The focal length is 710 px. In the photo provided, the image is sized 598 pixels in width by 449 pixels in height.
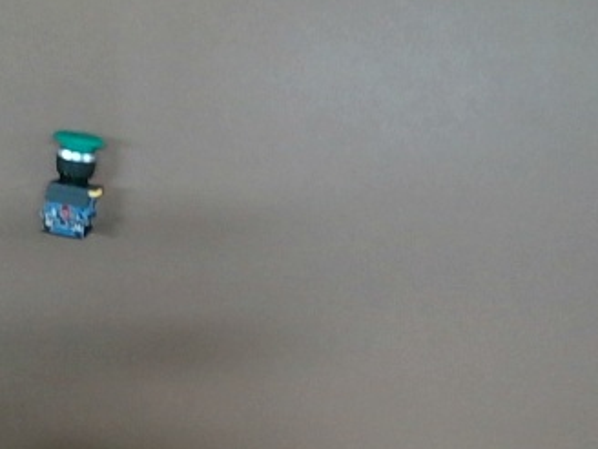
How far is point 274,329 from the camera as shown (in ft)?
1.909

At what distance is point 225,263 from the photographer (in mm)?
575

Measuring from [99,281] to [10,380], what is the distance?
118mm

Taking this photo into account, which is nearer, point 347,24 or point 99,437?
point 347,24

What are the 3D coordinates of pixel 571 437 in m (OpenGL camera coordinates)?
(0.235, -0.183, -0.599)

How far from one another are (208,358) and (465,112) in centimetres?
28.7

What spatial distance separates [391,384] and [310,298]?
101 millimetres

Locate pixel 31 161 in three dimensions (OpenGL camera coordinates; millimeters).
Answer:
(-213, 50, -561)

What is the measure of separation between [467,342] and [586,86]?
22.2cm

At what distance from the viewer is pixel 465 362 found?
0.589m

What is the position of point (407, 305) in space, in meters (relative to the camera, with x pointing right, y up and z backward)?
(0.089, -0.068, -0.582)

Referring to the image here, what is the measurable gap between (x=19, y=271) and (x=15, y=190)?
0.066 metres

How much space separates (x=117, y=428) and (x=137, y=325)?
9.3cm

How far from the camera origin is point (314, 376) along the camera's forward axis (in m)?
0.588

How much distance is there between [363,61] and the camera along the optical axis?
557 millimetres

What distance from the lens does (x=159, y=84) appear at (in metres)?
0.556

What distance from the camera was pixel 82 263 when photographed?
572 mm

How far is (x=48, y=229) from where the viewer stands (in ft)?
1.773

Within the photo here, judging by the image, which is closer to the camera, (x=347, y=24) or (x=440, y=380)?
(x=347, y=24)

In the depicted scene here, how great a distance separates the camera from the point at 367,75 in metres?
0.558
